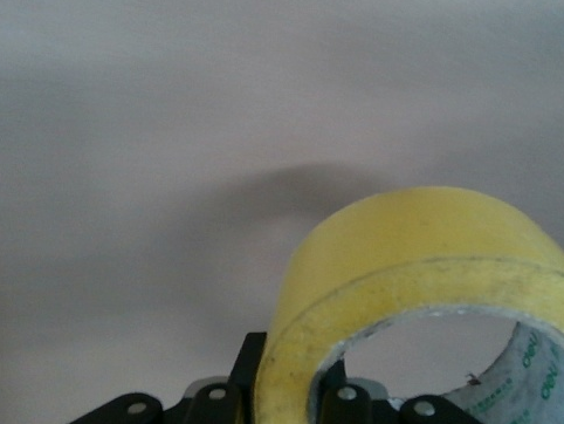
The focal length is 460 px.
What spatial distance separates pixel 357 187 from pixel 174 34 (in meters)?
0.11

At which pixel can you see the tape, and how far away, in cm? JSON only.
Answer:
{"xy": [458, 272], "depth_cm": 10.8}

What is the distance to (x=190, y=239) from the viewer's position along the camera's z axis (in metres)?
0.24

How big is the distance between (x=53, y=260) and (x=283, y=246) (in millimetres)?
117

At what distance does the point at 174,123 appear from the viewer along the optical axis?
0.21 m

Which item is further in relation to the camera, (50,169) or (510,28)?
(50,169)

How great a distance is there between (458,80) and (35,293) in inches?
9.43

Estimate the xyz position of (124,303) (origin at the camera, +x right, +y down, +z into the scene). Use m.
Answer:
(-0.084, 0.049, 0.250)

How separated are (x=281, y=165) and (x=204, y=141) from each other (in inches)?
1.51

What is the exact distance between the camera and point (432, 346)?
263mm

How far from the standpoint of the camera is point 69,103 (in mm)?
212

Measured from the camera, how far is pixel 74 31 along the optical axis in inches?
7.91

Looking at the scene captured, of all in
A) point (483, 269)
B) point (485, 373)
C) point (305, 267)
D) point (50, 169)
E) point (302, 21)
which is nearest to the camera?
point (483, 269)

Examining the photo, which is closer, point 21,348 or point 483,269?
point 483,269

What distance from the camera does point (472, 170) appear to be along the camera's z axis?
0.734 feet

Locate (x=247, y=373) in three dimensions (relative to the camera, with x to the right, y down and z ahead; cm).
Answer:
(-1.0, 4.7, 13.4)

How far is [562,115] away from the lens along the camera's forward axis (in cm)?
21.3

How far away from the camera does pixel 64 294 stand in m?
0.25
